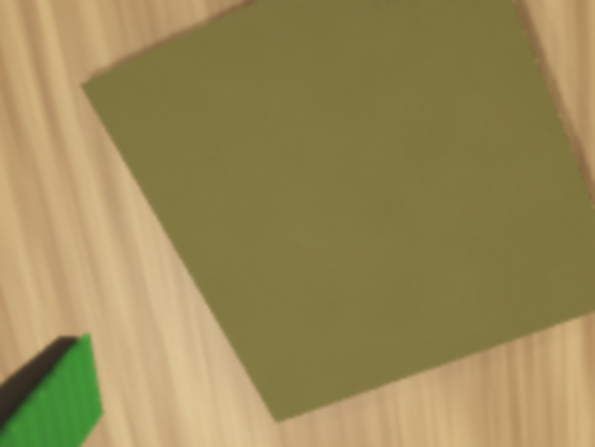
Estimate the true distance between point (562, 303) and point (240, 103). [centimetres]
8.4 centimetres or so.
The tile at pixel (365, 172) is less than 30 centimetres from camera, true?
yes
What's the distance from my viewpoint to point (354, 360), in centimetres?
It's about 19.7 centimetres away.
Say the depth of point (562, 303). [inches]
Somewhere near 7.1 inches.
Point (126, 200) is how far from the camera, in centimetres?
Estimated at 20.0 centimetres.
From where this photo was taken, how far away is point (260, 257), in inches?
I'd estimate 7.6 inches.
